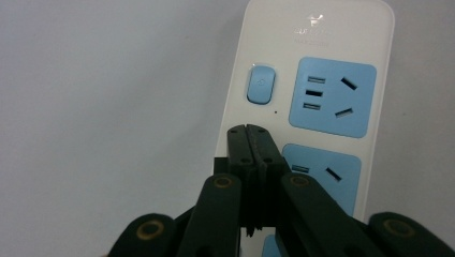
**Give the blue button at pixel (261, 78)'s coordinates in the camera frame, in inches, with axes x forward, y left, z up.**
(4.6, -0.7, 1.0)

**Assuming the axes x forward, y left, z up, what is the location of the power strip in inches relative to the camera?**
(4.5, -1.5, 0.8)

